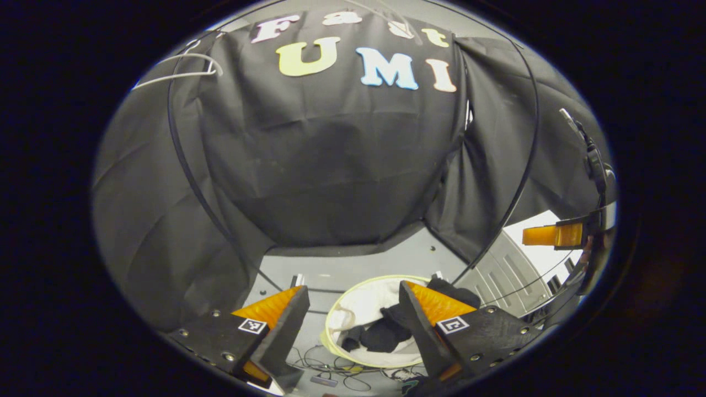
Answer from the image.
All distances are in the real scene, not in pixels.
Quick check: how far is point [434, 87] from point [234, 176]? 122.3 cm
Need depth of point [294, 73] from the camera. 56.7 cm
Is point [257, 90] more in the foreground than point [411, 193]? yes
